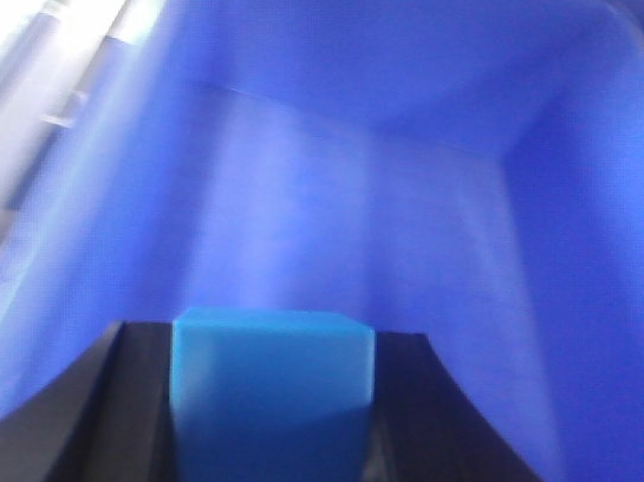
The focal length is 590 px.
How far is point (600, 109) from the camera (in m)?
0.416
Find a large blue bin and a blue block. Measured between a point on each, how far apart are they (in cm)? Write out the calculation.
Large blue bin: pixel (405, 158), depth ≈ 54.3 cm
Blue block: pixel (272, 388), depth ≈ 9.4 cm
Gap in the image plane ≈ 17.2 cm
Depth gap = 54.3 − 9.4 = 44.9 cm
Total distance = √(gap in the image plane² + depth gap²) = √(17.2² + 44.9²) = 48.1 cm
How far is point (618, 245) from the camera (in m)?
0.370
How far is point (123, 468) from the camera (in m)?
0.079
